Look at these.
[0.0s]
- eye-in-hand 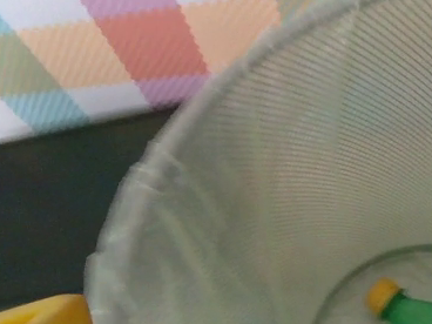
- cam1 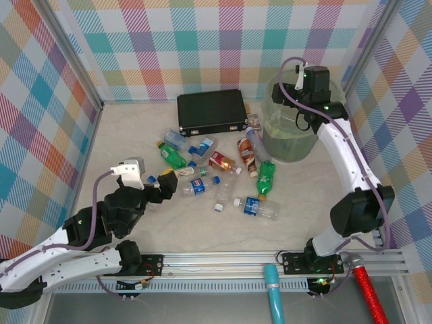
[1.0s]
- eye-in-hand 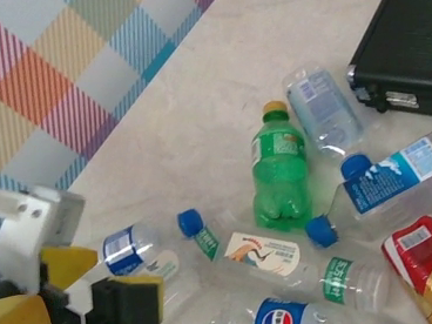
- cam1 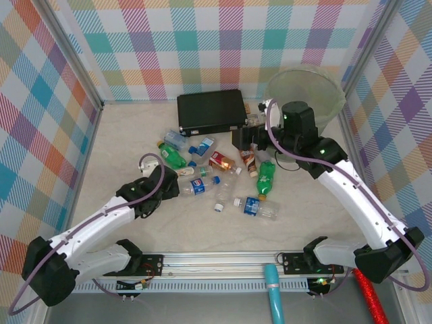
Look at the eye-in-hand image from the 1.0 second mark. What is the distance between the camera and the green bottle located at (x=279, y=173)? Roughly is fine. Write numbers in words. forty-eight centimetres
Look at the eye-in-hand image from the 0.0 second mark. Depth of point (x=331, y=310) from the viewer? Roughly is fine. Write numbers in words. thirty-nine centimetres
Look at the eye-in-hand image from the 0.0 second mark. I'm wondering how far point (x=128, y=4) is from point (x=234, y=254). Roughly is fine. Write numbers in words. twenty-nine centimetres
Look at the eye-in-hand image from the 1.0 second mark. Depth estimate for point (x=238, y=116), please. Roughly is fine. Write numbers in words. sixty-three centimetres
